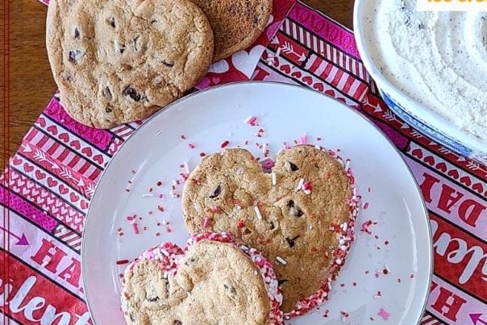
1. Estimate depth: the chocolate chip cookie at (280,214). Round it. Write numbers in words.
Fifty centimetres
2. Tell me how far into the scene the spot at pixel (486,222) sits, measured from the camera. Round it. Write numbers in words.
Fifty-four centimetres
3. distance camera the spot at pixel (357,197)
Round it. Write numbers in words.
Fifty-two centimetres
4. Checking: how far is the spot at pixel (374,187) from my camera right now? Round it. Write numbers in words.
Fifty-three centimetres
5. i need the depth for the spot at pixel (327,92)
Round it. Write numbers in words.
Fifty-four centimetres
6. Straight-line distance, the spot at pixel (327,92) to the chocolate chip cookie at (280,214)? Round it. Write numbers in words.
Eight centimetres
